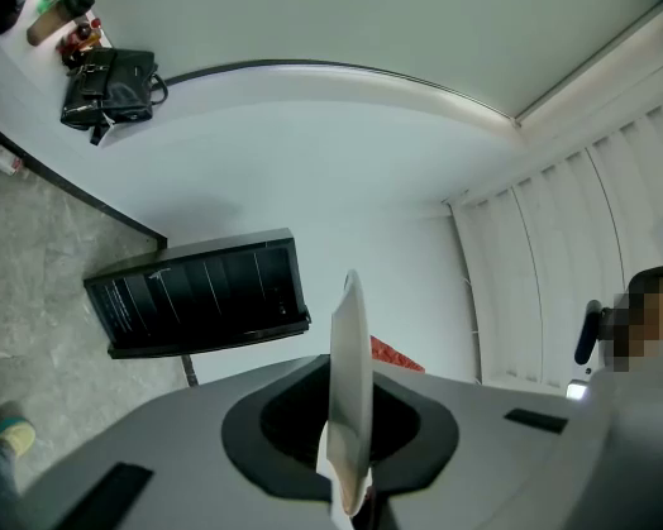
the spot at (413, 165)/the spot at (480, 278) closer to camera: The spot at (413, 165).
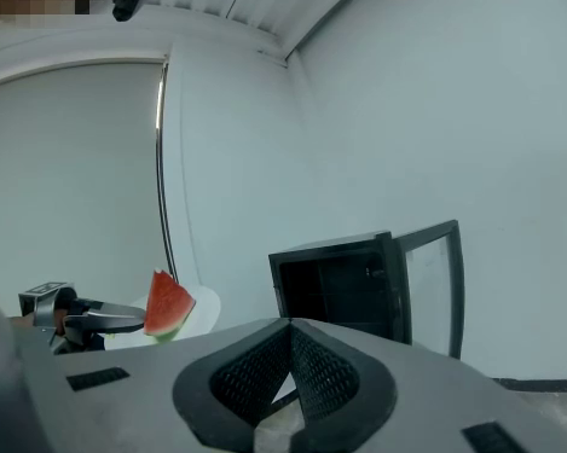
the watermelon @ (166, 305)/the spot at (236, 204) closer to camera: The watermelon @ (166, 305).
